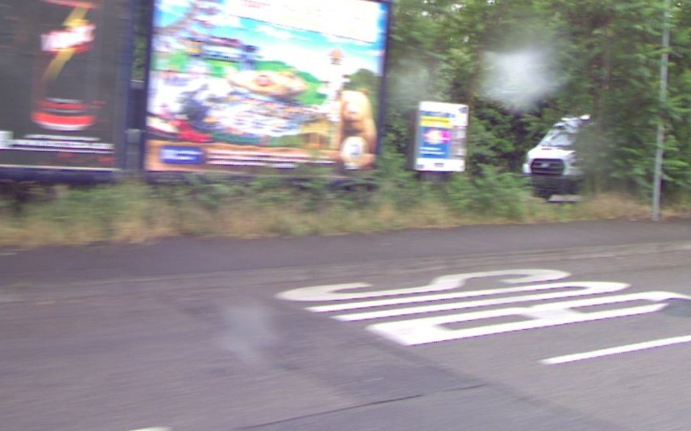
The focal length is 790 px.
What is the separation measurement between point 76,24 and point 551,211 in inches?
319

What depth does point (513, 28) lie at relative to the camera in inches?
593

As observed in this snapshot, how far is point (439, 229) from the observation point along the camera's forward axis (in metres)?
11.2

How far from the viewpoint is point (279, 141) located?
1090 cm

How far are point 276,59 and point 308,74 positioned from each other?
531 millimetres

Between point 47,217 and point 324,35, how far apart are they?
457 centimetres

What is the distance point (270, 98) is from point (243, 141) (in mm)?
689

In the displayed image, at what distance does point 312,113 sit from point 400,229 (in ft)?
6.56

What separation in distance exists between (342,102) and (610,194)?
5725 millimetres

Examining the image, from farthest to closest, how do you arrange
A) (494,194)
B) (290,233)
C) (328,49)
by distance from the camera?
1. (494,194)
2. (328,49)
3. (290,233)

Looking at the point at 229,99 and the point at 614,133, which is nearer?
the point at 229,99

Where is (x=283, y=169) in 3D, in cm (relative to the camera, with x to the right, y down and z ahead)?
(-85, -60, 1065)

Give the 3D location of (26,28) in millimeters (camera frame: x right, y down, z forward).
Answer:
(-3688, -2072, 8741)

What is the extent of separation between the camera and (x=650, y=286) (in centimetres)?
882

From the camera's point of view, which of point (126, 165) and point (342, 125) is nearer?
point (126, 165)

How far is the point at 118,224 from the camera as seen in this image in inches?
365

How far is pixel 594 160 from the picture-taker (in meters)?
15.0

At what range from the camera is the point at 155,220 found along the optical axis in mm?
9584

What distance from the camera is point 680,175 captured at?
15.5 meters

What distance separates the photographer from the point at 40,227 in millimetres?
8720

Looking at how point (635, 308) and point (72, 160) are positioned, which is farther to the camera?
point (72, 160)

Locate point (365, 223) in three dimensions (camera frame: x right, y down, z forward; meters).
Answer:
(0.25, 0.09, 11.13)

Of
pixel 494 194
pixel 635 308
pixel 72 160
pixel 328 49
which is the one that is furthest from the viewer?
pixel 494 194
